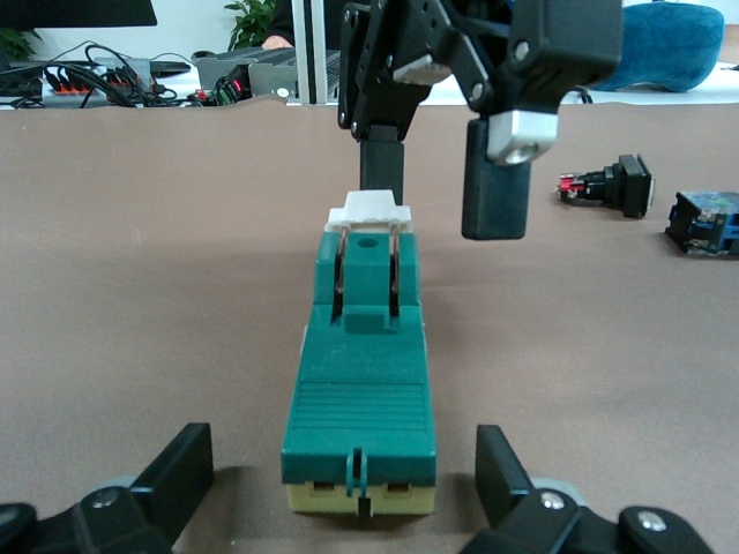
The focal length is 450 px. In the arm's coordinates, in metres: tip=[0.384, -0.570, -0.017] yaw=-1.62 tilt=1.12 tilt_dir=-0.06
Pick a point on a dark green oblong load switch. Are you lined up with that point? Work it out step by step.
Dark green oblong load switch: pixel (360, 392)
Going straight down, the gripper lands at: (345, 451)
Gap right in the picture ≈ 0.006 m
Gap up in the picture ≈ -0.008 m (measured in the arm's xy plane; from this camera angle, the point appears above the landing spot)
Picture right, in the arm's axes = (cos(yaw), sin(yaw)) = (cos(-1.62), sin(-1.62)) = (-0.049, -0.999)
Picture up, in the arm's axes = (-sin(yaw), cos(yaw)) = (0.999, -0.049)
Move = gap right · picture right + gap up · picture up = 0.006 · (-0.049, -0.999) + (-0.008) · (0.999, -0.049) = (-0.008, -0.006) m
Target = tip + move = (0.384, -0.570) + (-0.008, -0.006) = (0.376, -0.576) m
Distance to move = √((-0.008)² + (-0.006)²) = 0.010 m
Lined up (within 0.02 m)? 0.010 < 0.02, so yes
